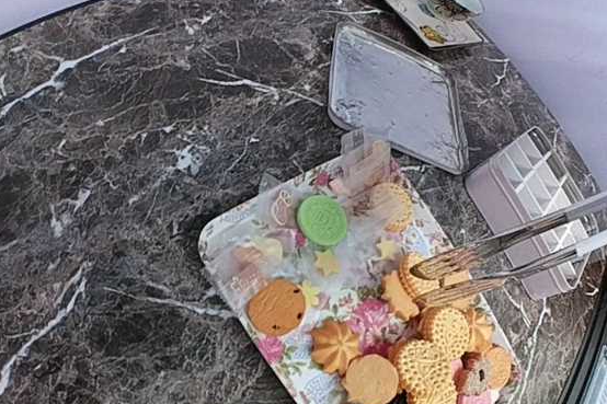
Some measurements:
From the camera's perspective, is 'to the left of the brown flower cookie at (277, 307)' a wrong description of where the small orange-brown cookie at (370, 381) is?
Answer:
yes
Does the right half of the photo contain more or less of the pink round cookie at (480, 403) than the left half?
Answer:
more
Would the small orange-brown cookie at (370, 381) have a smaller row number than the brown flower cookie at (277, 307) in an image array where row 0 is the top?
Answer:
no
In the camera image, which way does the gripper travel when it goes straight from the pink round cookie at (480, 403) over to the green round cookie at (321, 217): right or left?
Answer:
left
